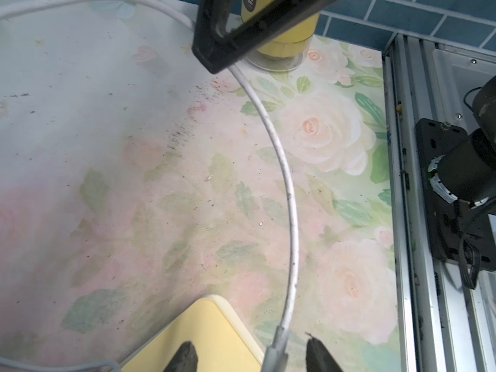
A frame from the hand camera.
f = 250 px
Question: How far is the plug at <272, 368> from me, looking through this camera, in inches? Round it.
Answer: ~4 inches

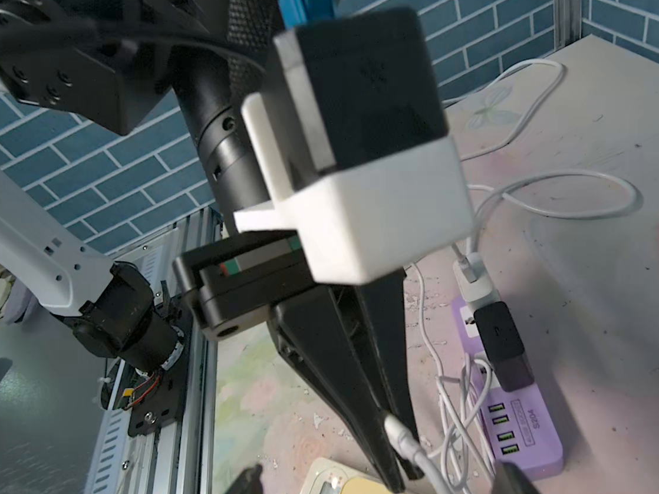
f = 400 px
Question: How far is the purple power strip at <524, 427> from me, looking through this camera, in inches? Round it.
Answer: ~12 inches

